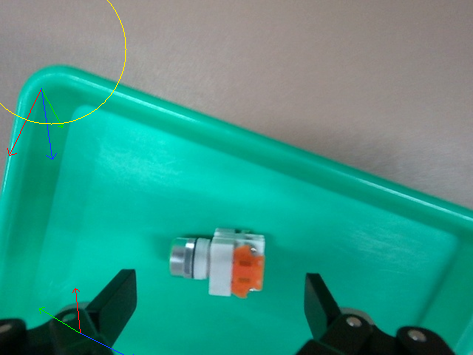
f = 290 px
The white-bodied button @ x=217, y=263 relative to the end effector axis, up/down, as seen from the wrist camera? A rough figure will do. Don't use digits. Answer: up eight millimetres
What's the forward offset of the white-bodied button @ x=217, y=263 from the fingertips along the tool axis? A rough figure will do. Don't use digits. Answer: nineteen millimetres
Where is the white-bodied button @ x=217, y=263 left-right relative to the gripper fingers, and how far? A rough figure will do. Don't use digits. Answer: left three millimetres
